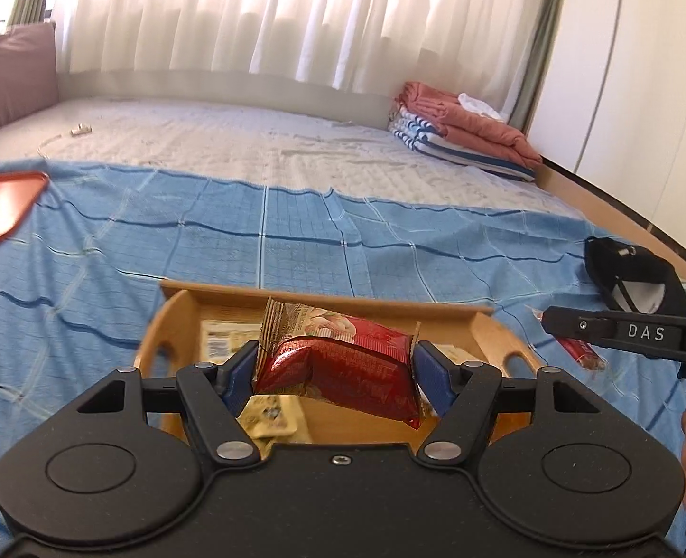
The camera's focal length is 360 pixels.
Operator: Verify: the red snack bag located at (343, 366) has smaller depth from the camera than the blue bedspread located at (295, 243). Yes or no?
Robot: Yes
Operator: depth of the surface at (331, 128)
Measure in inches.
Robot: Approximately 48.5 in
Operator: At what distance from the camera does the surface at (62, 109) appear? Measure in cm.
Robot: Approximately 88.4 cm
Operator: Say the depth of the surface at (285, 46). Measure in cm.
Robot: Approximately 116.4 cm
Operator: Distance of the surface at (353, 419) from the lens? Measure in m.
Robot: Approximately 0.260 m
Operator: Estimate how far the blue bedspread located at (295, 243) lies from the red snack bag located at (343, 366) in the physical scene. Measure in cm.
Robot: Approximately 33.2 cm
